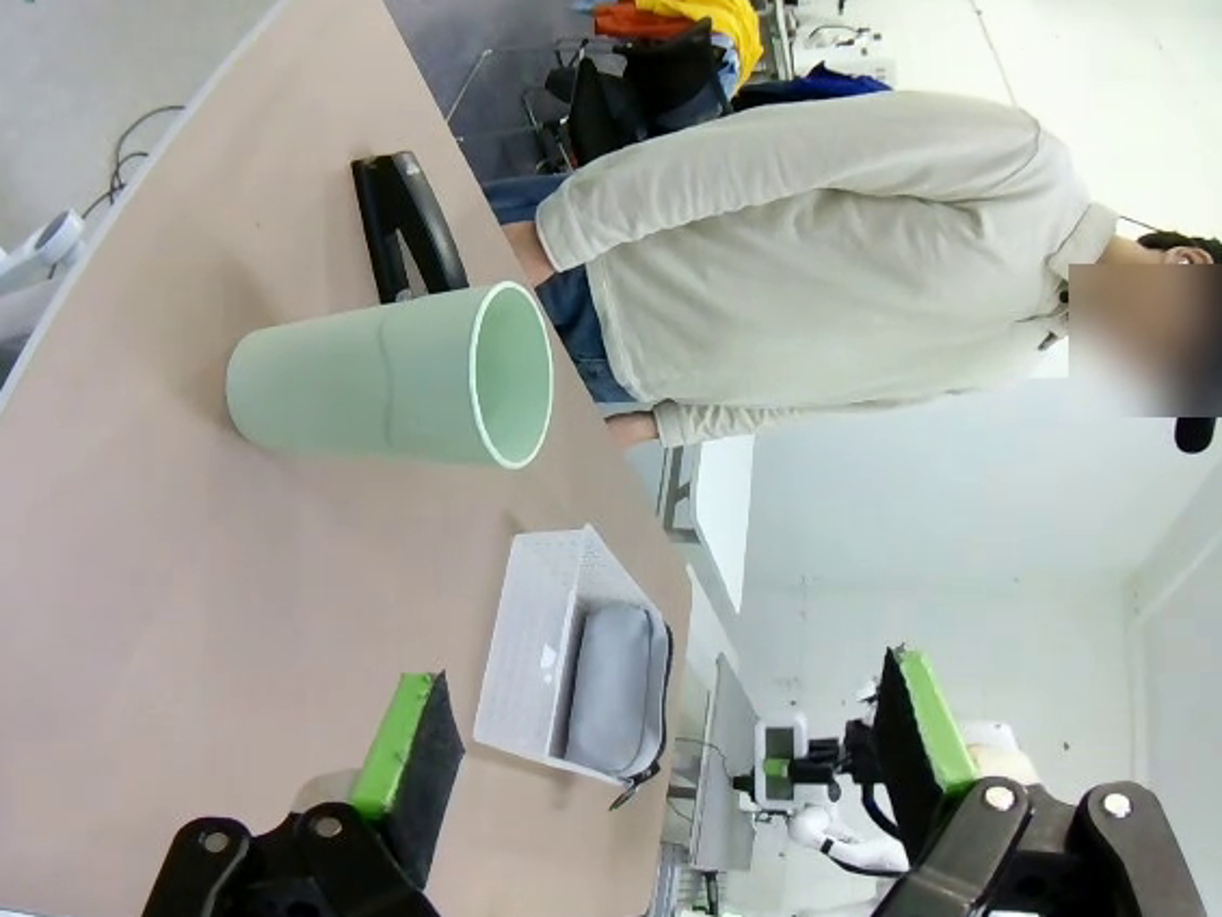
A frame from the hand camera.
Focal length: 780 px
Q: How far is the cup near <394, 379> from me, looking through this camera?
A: 33.4 cm
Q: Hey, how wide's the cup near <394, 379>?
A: 7.3 cm
